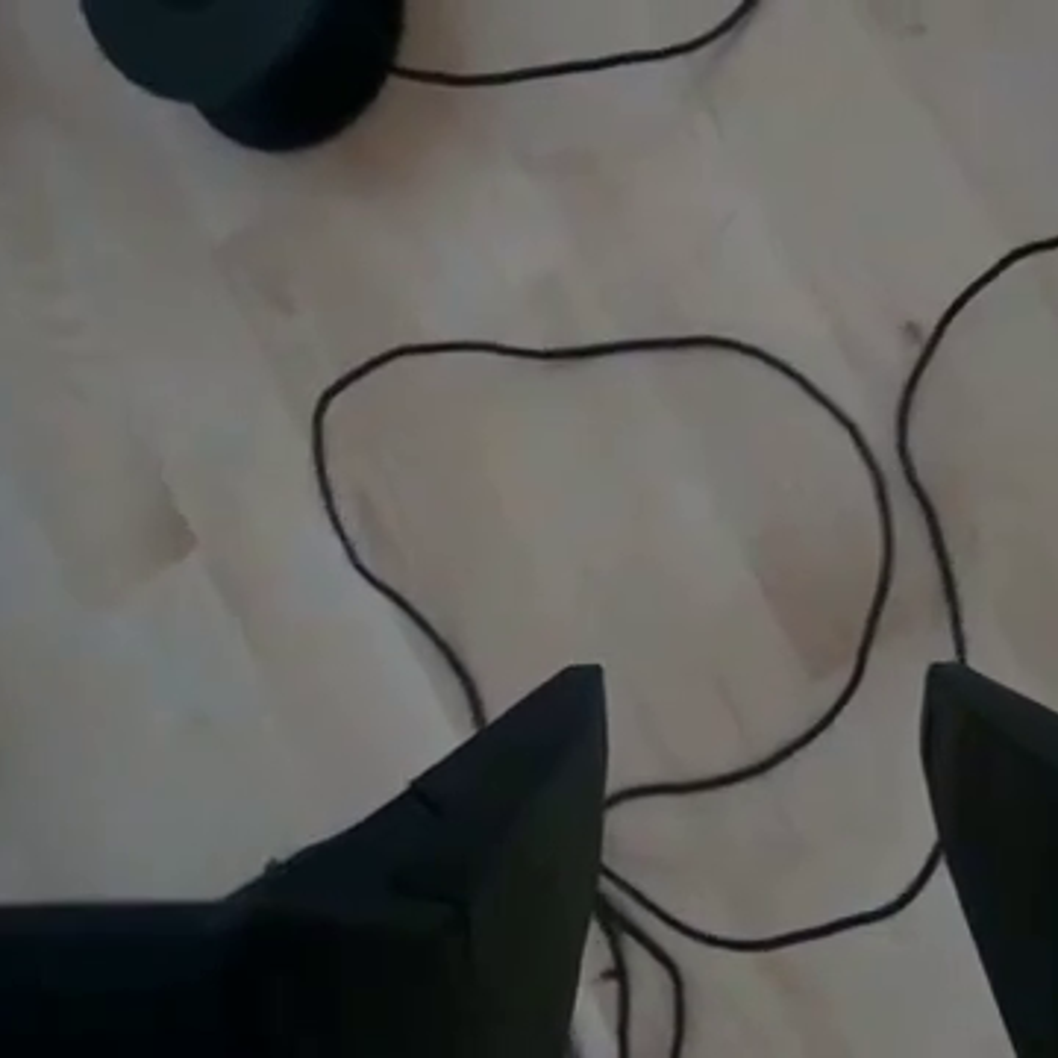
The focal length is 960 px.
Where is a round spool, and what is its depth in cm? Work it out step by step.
Position in the image: (280, 63)
Edges: (127, 76), (386, 76)
Apparent size = 386 - 127 = 259 px
Physical size: about 5.9 cm
Distance = focal length * physical size / apparent size = 960 * 5.9 / 259 = 21.9 cm
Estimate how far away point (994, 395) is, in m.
0.213
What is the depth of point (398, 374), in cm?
24.4
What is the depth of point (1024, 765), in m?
0.080
